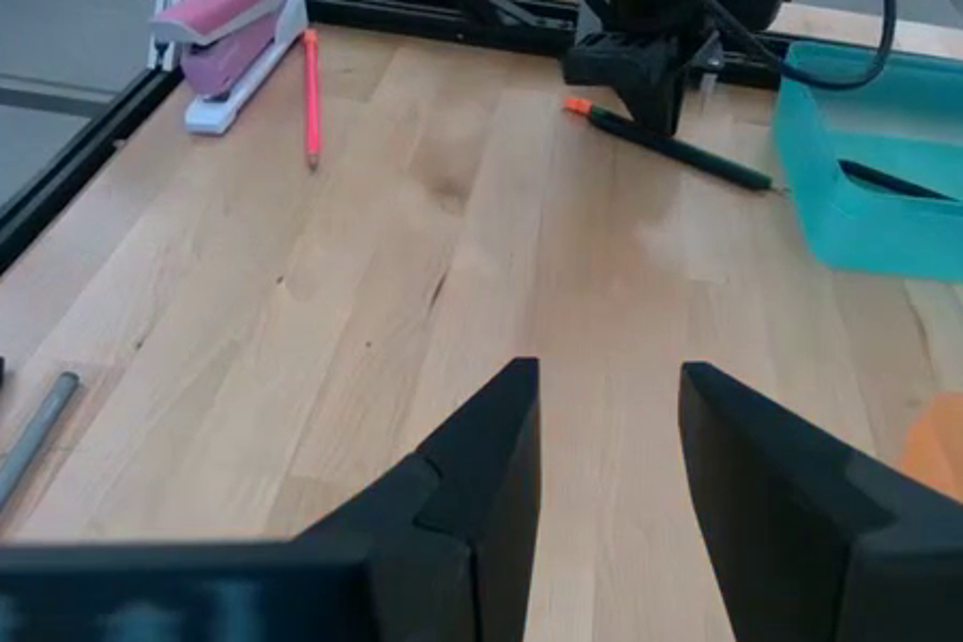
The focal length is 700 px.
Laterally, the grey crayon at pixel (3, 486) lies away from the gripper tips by 246 mm to the left.
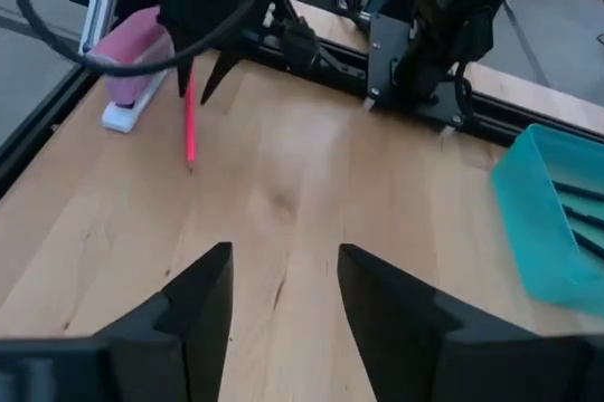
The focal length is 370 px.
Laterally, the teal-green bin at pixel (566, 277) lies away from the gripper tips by 256 mm to the right.
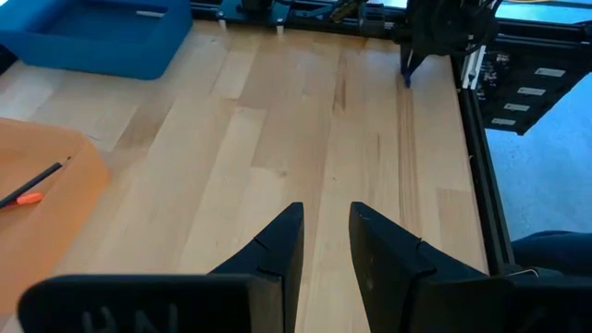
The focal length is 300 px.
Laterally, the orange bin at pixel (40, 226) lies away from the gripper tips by 266 mm to the left.
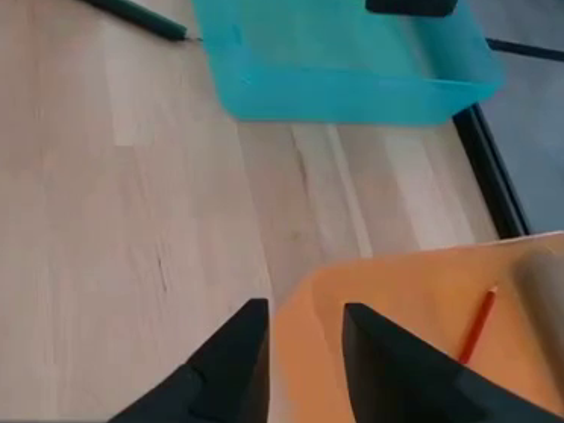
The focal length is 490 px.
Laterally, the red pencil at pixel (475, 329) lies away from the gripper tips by 165 mm to the right.
